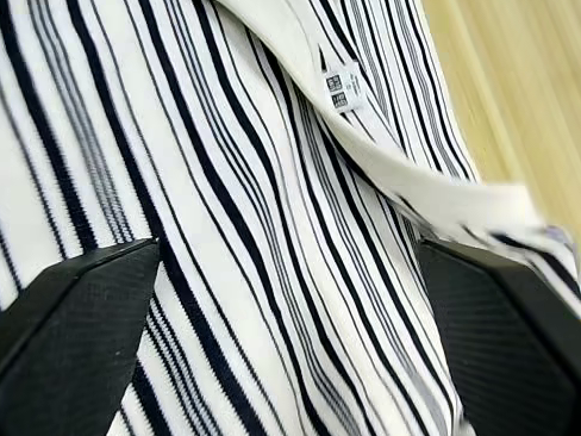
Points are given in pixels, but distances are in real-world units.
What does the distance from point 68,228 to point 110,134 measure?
0.03 meters

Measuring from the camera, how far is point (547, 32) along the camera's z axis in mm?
361

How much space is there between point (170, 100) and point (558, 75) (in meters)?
0.39

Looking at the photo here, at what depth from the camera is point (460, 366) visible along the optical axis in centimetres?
7.8

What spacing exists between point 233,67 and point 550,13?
0.42 m

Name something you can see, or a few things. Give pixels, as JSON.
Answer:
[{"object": "collar", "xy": [274, 2]}]

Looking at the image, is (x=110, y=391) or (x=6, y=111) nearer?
(x=110, y=391)

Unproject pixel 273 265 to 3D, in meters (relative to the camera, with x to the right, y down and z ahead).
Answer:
(-0.006, 0.017, 0.130)

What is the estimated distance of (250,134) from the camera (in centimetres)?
13.7

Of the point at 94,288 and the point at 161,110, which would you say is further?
the point at 161,110

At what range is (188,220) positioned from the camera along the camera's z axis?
11.7 cm

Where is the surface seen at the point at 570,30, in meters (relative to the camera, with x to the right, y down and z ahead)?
(0.329, -0.220, 0.421)

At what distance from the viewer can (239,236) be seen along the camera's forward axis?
12.5 centimetres

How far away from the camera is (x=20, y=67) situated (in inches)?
4.01

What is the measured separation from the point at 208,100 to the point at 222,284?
0.07m

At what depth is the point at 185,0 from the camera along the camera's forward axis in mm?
135

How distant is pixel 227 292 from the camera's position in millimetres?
117

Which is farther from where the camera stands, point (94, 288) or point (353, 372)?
point (353, 372)
